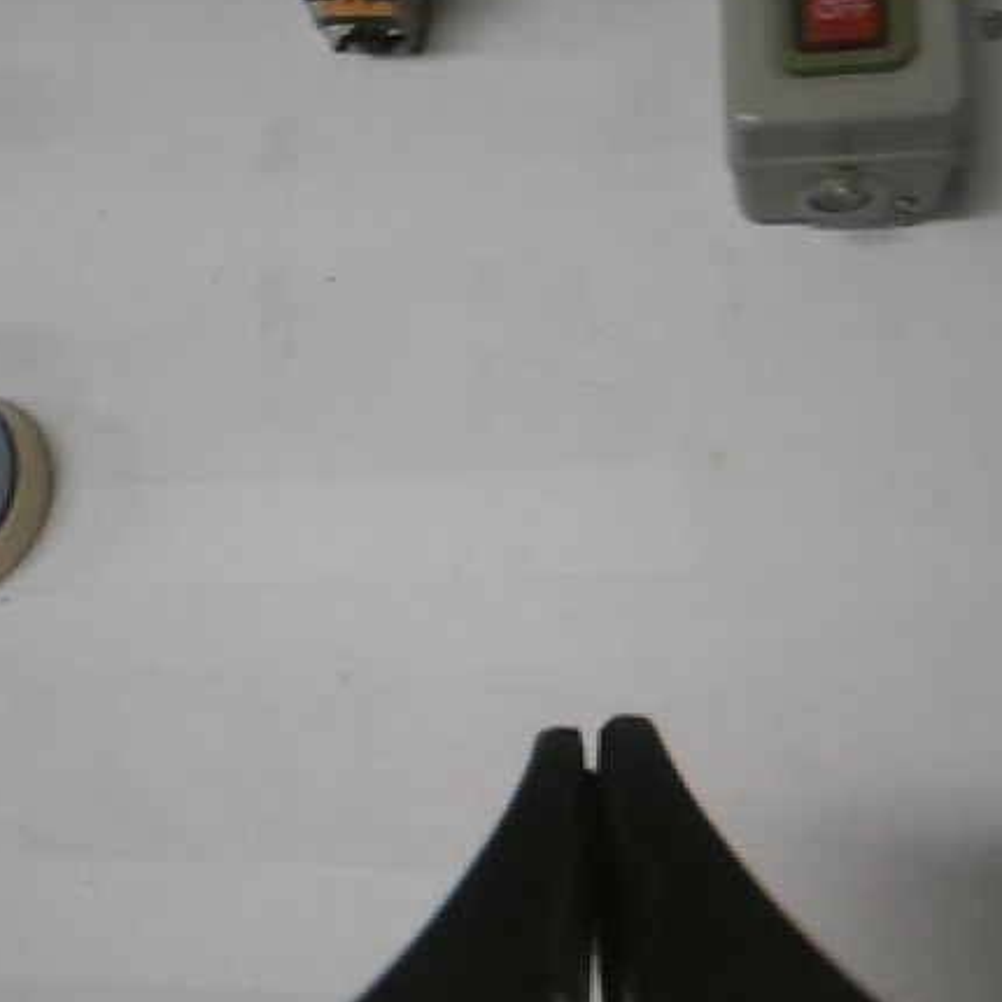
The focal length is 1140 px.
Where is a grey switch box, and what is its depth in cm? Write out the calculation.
Position in the image: (847, 85)
Edge pixels: (725, 97), (968, 97)
Span in pixels = 968 - 725 = 243 px
Real span ≈ 5.7 cm
Depth = focal length * real span / span in pixels = 1140 * 5.7 / 243 = 26.7 cm
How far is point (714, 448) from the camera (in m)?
0.31
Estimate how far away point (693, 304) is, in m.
0.32
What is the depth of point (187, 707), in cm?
30.9
